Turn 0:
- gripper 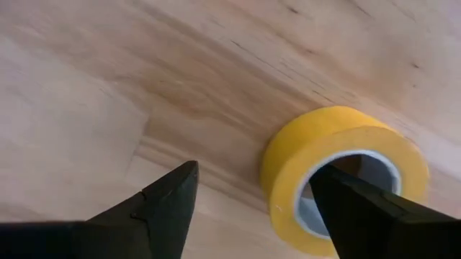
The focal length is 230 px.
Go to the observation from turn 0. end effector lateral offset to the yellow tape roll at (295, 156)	1.0 centimeters right
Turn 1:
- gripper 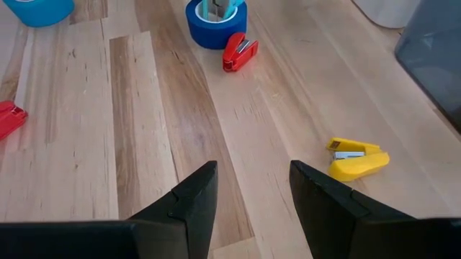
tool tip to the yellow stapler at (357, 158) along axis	4.7 centimeters
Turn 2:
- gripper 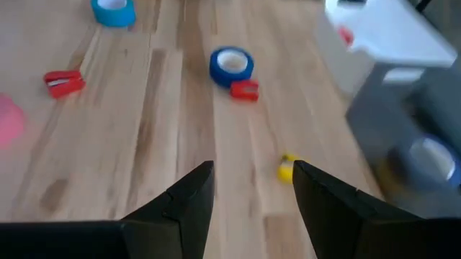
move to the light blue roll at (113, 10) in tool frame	19.4 centimeters left, 10.1 centimeters up, 28.8 centimeters forward
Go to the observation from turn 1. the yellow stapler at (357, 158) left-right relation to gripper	Right
